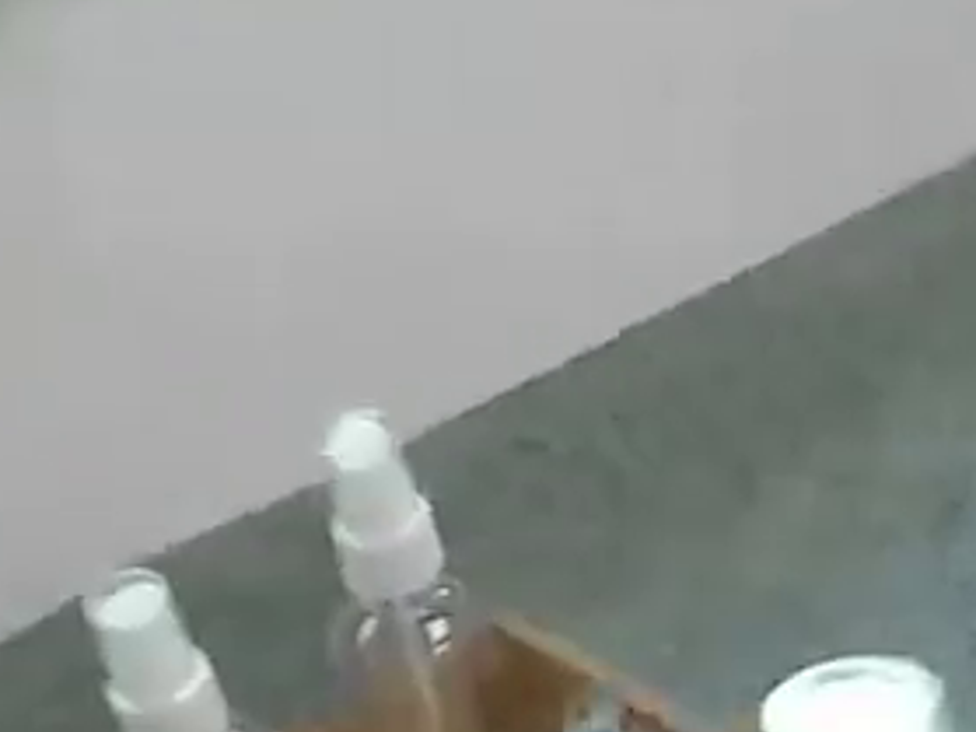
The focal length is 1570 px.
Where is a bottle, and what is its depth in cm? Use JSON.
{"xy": [404, 621], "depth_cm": 36.8}
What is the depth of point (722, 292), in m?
0.586
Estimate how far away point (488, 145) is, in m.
0.541
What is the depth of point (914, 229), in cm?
58.4
